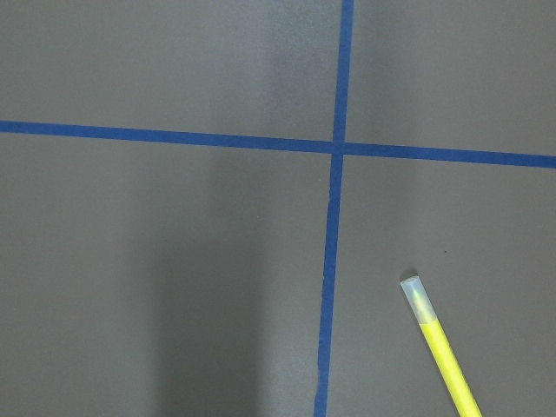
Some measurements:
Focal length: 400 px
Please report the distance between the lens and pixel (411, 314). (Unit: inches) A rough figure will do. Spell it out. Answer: Thirteen inches.
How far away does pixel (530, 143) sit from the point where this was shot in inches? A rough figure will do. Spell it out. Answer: Thirteen inches.
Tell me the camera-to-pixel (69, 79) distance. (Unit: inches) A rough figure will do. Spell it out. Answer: Fourteen inches.
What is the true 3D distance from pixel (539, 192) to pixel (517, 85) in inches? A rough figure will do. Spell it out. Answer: Four inches.
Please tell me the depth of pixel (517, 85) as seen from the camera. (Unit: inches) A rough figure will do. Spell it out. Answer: Thirteen inches.
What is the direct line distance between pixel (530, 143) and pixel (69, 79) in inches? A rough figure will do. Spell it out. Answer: Fifteen inches.
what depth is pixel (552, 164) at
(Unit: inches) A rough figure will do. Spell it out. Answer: Thirteen inches.
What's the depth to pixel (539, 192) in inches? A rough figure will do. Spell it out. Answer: Thirteen inches.
